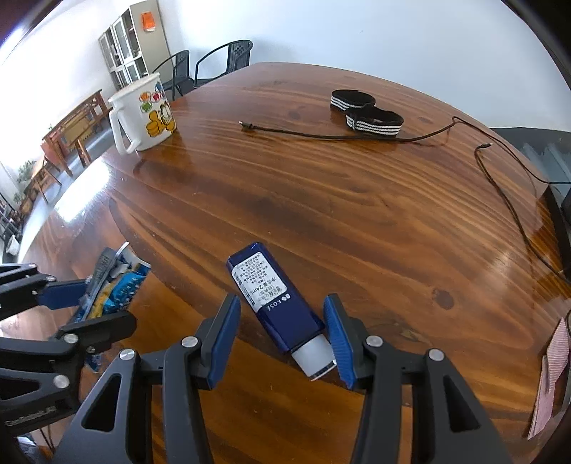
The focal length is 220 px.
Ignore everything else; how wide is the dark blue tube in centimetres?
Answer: Roughly 2.7 cm.
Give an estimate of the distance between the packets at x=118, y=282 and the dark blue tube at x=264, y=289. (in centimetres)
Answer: Looks like 9.0 cm.
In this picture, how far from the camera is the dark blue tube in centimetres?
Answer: It's 12.0 cm away.
